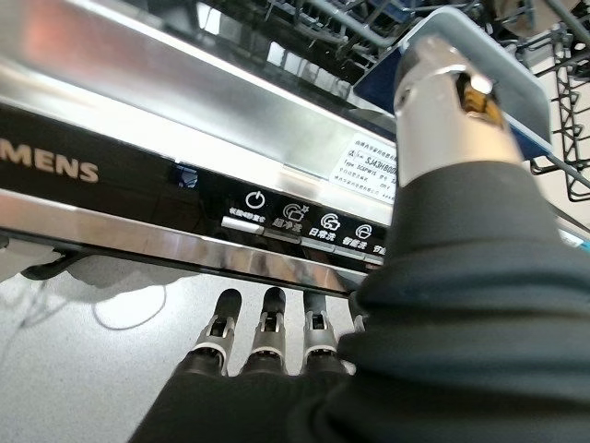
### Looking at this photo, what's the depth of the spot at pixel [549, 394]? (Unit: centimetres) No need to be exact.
The spot at pixel [549, 394] has a depth from the camera of 4 cm.

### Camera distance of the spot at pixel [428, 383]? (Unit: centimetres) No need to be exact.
From where the picture was taken, the spot at pixel [428, 383] is about 4 cm away.

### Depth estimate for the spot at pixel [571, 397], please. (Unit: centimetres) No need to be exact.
The camera sees the spot at pixel [571, 397] at a depth of 4 cm.

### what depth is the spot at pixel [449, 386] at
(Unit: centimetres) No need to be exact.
The camera sees the spot at pixel [449, 386] at a depth of 4 cm.

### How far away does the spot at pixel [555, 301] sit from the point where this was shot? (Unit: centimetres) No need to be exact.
From the viewpoint of this photo, the spot at pixel [555, 301] is 4 cm away.

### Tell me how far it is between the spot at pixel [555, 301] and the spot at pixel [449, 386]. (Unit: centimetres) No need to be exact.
Taking depth into account, the spot at pixel [555, 301] and the spot at pixel [449, 386] are 2 cm apart.

